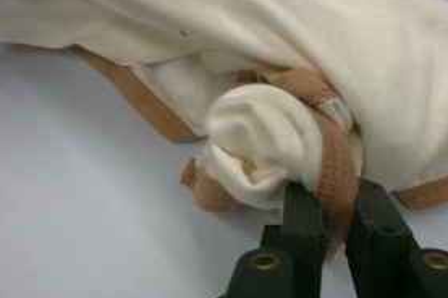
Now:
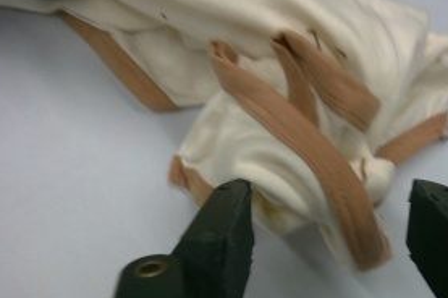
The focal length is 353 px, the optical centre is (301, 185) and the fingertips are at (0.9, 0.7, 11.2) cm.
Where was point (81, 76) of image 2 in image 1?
[99, 112]
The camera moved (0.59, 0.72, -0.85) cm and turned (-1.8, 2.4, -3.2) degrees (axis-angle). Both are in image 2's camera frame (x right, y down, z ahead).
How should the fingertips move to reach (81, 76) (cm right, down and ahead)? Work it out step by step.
Same point in image 1: (99, 112)
Lens distortion: small
With the camera's turn undone = (99, 112) rotated by (1.8, -2.4, 3.2) degrees = (82, 86)
Parallax in y = 86 − 76 = 10 px
Pixels from centre = 86 − 185 = -99 px
Depth = (focal length × move down − pixels from centre × move ahead) ÷ parallax = (353 × 0.72 − (-99) × (-0.85)) ÷ 10 = (254.16 − 84.15) ÷ 10 = 170.01 ÷ 10 = 17.0 cm
Right of the camera = (x − centre x) × depth ÷ focal length = (81 − 301) × 17.0 ÷ 353 = -10.6 cm
Down from the camera = (y − centre y) × depth ÷ focal length = (76 − 185) × 17.0 ÷ 353 = -5.2 cm
From the fingertips = (right, down, depth) − fingertips = (-10.6, -5.2, 17.0) − (0.9, 0.7, 11.2) = (-11.5, -5.9, 5.8) cm
Would closing now pinch that exact spot? no
